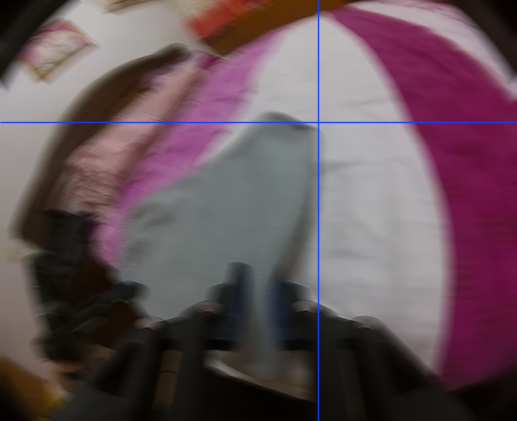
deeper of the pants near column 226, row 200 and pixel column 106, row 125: Pixel column 106, row 125
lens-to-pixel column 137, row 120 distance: 62.1 centimeters
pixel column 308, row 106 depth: 21.4 centimeters
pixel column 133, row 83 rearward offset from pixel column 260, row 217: 91.1 centimeters
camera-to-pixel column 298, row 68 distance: 30.4 centimeters
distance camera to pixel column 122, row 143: 54.2 centimeters
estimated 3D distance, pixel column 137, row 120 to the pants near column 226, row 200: 73.4 centimeters
